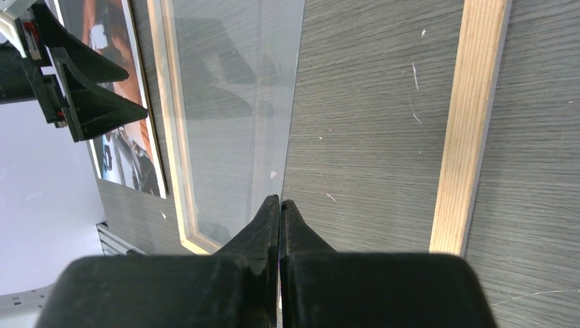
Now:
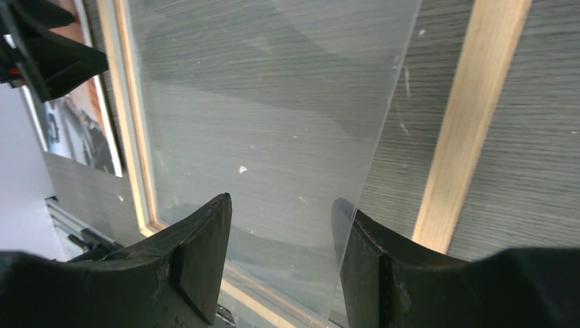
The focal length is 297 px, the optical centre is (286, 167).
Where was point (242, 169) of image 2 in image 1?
[273, 173]
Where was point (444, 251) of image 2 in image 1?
[464, 227]
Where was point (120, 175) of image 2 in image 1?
[163, 196]
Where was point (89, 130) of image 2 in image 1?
[139, 158]
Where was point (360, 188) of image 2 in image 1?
[382, 178]
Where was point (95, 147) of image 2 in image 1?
[143, 173]
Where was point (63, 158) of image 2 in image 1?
[115, 183]
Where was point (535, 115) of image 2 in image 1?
[532, 91]
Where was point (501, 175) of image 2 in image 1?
[509, 150]
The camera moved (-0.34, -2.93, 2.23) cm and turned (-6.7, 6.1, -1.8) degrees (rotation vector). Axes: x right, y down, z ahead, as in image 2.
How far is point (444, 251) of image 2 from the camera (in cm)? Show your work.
In image 1: (464, 227)
Lens distortion: small
With the camera's turn undone = (464, 227) rotated by (6.7, -6.1, 1.8) degrees = (420, 194)
Disparity in y = 194 - 251 = -57 px
Pixels from centre = 194 - 167 = 27 px
Depth = (focal length * move down - pixels from centre * move ahead) / disparity = (297 * (-2.93) - 27 * 2.23) / (-57) = (-870.21 - 60.21) / (-57) = -930.42 / (-57) = 16.3 cm
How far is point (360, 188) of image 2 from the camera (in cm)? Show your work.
In image 1: (382, 178)
Lens distortion: small
With the camera's turn undone = (382, 178) rotated by (6.7, -6.1, 1.8) degrees = (348, 146)
Disparity in y = 146 - 188 = -42 px
Pixels from centre = 146 - 167 = -21 px
Depth = (focal length * move down - pixels from centre * move ahead) / disparity = (297 * (-2.93) - (-21) * 2.23) / (-42) = (-870.21 - (-46.83)) / (-42) = -823.38 / (-42) = 19.6 cm
